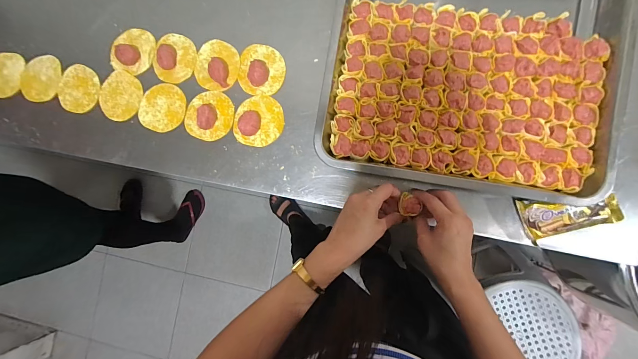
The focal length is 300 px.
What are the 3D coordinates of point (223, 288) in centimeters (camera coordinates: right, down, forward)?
(-43.3, 49.2, 136.4)

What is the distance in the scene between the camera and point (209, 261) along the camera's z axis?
1.369 m

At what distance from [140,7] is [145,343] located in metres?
1.392

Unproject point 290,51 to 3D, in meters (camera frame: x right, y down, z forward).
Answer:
(-0.048, -0.212, 0.501)

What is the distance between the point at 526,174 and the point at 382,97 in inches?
8.85

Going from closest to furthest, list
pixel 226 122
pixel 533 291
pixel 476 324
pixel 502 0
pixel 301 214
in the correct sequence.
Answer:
pixel 476 324 → pixel 226 122 → pixel 502 0 → pixel 533 291 → pixel 301 214

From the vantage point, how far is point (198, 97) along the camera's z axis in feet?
1.682

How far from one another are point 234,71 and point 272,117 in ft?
0.339

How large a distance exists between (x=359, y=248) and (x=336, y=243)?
3.1 cm

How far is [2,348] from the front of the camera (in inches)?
56.86

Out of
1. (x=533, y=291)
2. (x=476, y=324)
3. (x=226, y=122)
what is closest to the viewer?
(x=476, y=324)

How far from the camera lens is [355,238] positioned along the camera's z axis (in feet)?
1.288

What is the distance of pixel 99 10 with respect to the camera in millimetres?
550

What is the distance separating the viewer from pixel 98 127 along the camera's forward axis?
1.783 ft

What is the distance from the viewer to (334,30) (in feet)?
1.439

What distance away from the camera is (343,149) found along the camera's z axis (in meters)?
0.445

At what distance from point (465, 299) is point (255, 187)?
34.1 cm

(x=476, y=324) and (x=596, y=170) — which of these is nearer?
(x=476, y=324)

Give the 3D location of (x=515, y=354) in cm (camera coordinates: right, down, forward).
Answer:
(21.7, 19.3, 32.7)

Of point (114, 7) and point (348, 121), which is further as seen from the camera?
point (114, 7)

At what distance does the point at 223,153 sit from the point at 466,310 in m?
0.418

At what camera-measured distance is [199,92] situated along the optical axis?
0.520 meters

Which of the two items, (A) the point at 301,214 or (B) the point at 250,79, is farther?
(A) the point at 301,214
